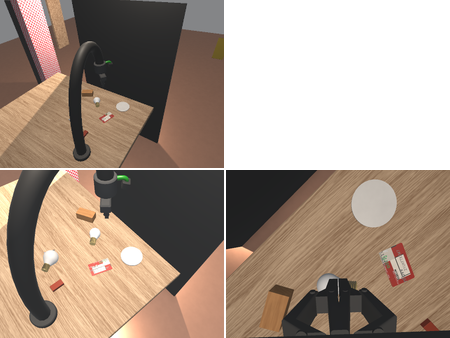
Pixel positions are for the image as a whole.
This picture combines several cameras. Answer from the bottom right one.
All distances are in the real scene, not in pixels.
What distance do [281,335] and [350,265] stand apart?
0.756ft

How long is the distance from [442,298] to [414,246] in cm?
14.3

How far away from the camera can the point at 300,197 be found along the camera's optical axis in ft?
3.556

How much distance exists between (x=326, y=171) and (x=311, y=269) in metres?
1.028

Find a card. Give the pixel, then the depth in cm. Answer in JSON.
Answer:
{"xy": [396, 265], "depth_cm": 29.2}

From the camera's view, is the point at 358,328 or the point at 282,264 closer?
the point at 282,264

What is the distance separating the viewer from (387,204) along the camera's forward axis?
266 mm

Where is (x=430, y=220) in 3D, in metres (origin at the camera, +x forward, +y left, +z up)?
(0.279, -0.191, 0.070)

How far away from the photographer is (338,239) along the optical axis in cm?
27.9

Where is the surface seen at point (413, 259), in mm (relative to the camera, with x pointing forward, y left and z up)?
(292, -164, -11)

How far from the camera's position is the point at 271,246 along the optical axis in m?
0.276

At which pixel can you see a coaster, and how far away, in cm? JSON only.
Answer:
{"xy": [374, 203], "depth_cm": 26.5}

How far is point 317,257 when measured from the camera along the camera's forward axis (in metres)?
0.284

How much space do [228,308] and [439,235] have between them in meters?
0.482

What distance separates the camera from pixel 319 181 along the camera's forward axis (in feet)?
3.503

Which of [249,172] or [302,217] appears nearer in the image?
[302,217]

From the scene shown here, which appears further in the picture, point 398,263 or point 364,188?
point 398,263

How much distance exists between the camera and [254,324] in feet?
1.000

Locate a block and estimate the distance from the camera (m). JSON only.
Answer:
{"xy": [276, 307], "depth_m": 0.264}

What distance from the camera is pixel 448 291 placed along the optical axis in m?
0.308
